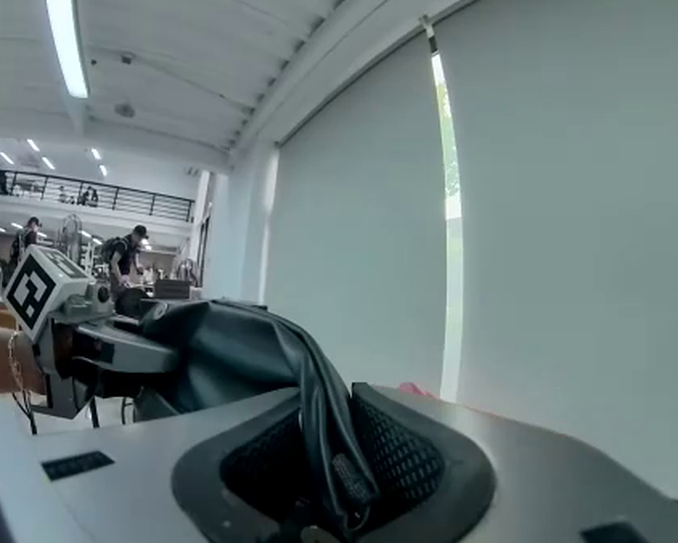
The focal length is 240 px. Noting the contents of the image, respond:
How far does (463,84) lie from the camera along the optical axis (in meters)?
0.853

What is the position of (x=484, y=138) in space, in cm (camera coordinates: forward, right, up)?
(79.3, 57.1, 51.5)

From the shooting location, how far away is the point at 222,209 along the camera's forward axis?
324.0 centimetres

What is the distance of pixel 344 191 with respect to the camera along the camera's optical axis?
1433mm

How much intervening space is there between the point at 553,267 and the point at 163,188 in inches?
344.12

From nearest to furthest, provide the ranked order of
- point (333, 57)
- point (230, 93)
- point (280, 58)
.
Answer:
point (333, 57)
point (280, 58)
point (230, 93)

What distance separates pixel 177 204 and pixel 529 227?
27.387ft

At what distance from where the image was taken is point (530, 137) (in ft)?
2.146

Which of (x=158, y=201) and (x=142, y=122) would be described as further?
(x=158, y=201)

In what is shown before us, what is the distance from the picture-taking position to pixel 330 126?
1.653m

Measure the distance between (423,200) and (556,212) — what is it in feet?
1.720

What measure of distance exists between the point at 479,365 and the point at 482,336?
0.341 ft

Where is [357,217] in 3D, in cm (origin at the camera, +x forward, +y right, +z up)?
(132.4, 10.3, 29.9)

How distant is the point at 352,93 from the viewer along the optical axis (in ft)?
4.854

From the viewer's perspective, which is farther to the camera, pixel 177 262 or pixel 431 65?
pixel 177 262

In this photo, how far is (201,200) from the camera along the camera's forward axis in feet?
20.314

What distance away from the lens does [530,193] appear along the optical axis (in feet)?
2.176

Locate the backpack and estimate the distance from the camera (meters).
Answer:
(318,434), 0.088 meters
